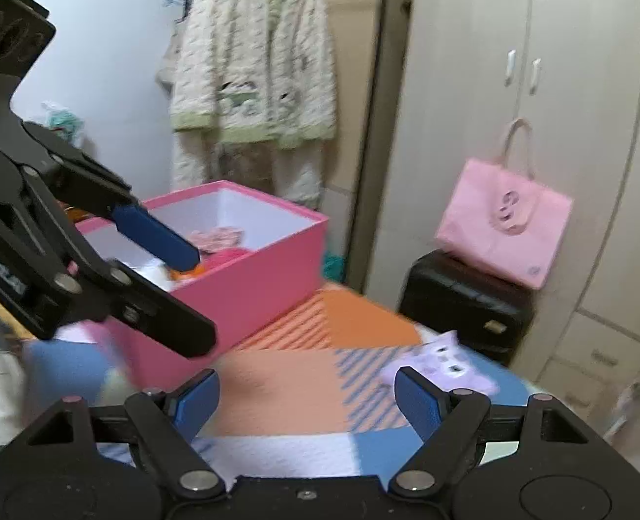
<question>Depth check: is the point at (393, 321) in front of the point at (521, 113) from the camera's point of view?</question>
<answer>Yes.</answer>
<question>Is it the case that the point at (339, 412) is closer to the camera than the point at (433, 92)?</question>
<answer>Yes.</answer>
<question>The point at (536, 376) — depth in millimetres?</question>
<answer>1024</answer>
<question>what is distance of the point at (324, 200) to the camera
(Unit: millimetres)</question>
<answer>1439</answer>
<question>Checking: how far is the point at (423, 282) from my camera right now in millimetres?</question>
<answer>930</answer>
<question>Let me check the distance from the point at (423, 282) to the point at (324, 200). (Unit: millimetres)</question>
<answer>638</answer>
